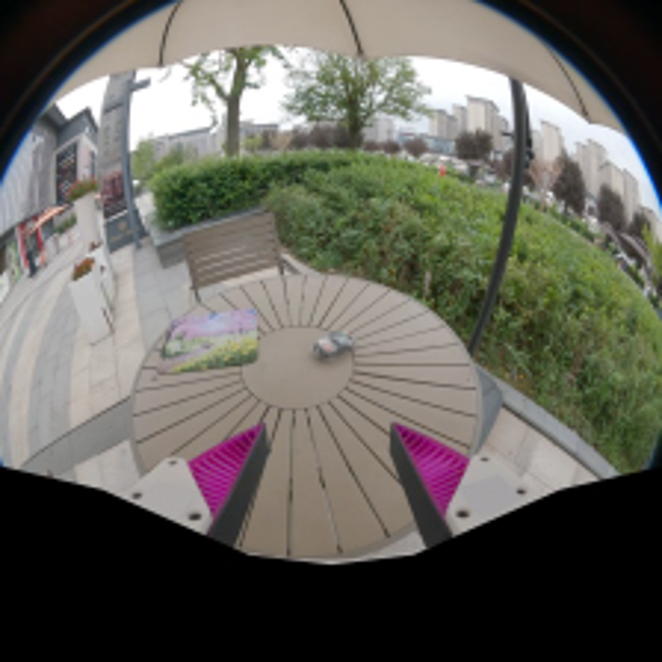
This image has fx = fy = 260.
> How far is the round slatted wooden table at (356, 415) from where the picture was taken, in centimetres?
Its depth is about 47.0 centimetres.
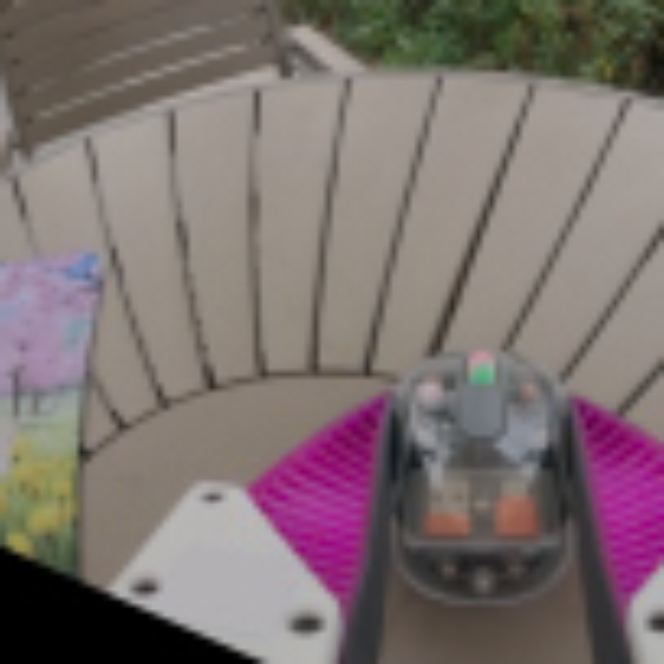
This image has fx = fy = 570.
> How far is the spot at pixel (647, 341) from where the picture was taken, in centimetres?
Its depth is about 22.4 centimetres.
